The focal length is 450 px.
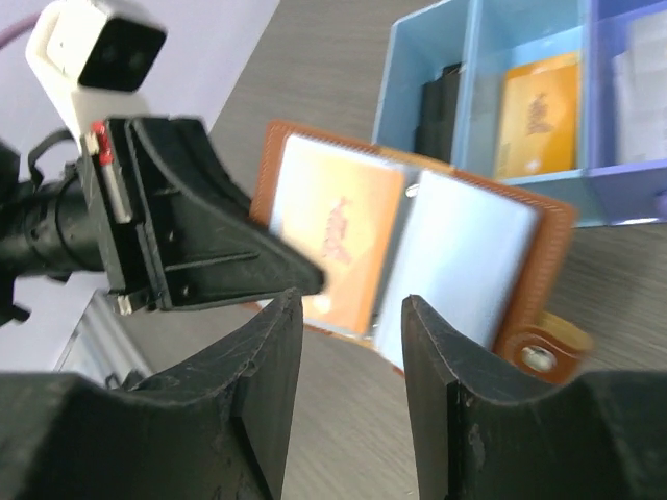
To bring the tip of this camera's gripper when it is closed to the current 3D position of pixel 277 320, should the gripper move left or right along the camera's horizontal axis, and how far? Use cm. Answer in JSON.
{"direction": "left", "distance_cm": 2.0}

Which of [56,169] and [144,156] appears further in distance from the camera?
[56,169]

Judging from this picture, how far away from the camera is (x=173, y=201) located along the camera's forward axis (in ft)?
0.769

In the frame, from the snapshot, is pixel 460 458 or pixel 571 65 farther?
pixel 571 65

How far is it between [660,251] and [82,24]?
33.2 centimetres

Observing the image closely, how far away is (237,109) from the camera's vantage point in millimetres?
632

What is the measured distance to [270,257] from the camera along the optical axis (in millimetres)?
227

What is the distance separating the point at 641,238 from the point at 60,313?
757 mm

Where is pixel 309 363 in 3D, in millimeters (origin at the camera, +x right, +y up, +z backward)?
(-21, -101, -405)

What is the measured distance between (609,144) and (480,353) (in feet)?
0.771

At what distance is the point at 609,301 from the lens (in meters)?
0.268

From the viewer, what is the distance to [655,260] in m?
0.258

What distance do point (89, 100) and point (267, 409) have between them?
7.94 inches

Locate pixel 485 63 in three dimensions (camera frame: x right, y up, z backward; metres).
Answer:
(0.108, 0.133, -0.314)

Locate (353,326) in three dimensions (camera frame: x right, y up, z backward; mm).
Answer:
(10, -38, -222)

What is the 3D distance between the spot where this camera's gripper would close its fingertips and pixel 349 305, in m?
0.073

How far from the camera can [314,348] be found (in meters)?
0.407

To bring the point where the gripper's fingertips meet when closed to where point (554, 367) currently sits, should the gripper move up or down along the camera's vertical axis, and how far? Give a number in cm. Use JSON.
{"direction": "down", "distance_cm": 2.8}

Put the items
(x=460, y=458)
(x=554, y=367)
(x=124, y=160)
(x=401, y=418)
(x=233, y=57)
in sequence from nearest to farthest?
(x=460, y=458) → (x=554, y=367) → (x=124, y=160) → (x=401, y=418) → (x=233, y=57)

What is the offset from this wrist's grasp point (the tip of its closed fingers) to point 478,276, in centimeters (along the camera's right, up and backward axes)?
(5.3, 0.7, -2.9)

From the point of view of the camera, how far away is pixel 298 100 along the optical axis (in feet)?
1.790

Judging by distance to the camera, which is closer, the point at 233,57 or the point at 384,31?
the point at 384,31

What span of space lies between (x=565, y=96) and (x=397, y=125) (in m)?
0.123

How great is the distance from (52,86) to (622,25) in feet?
1.130

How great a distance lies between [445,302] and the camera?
0.189m

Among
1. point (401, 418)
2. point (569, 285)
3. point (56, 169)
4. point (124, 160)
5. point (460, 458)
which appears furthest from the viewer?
point (56, 169)

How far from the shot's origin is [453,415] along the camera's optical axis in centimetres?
6.5
